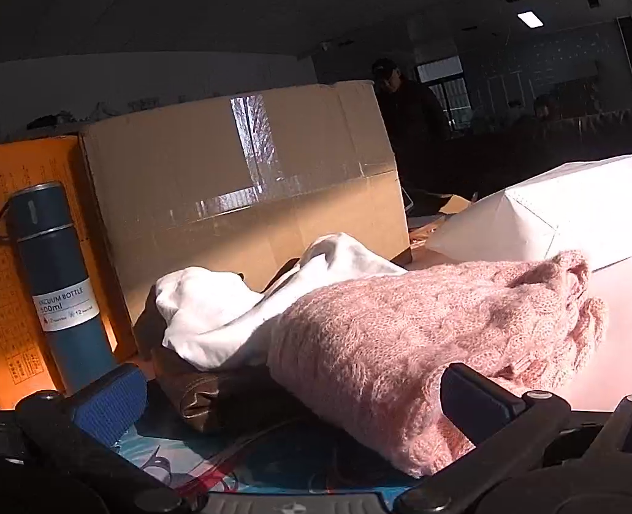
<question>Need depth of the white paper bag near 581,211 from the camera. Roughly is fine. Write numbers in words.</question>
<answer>Forty centimetres</answer>
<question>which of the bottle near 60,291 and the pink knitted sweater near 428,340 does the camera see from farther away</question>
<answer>The bottle</answer>
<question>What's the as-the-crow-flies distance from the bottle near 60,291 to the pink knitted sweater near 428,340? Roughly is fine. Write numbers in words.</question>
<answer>Thirty-five centimetres</answer>
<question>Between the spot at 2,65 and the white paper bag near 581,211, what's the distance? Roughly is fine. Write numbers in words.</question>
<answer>Four hundred forty-seven centimetres</answer>
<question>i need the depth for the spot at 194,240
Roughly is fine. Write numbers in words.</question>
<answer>Fifty-one centimetres</answer>
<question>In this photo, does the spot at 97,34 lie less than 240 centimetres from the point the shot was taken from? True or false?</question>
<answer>False</answer>
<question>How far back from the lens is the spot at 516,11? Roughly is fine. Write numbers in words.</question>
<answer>Four hundred ninety centimetres</answer>
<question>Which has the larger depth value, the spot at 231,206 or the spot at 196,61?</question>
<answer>The spot at 196,61</answer>
